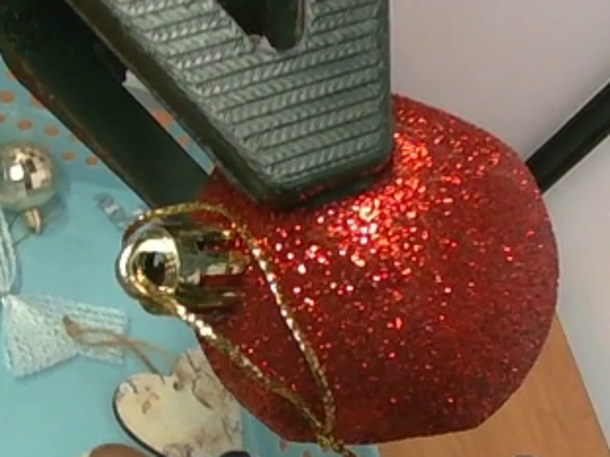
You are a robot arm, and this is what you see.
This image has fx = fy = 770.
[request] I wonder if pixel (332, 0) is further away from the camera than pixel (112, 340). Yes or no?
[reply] no
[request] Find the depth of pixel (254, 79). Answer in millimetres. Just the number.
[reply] 82
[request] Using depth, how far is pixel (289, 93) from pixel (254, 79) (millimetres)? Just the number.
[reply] 4
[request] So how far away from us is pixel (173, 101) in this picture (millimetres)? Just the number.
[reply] 83
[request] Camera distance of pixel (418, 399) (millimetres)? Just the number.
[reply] 87
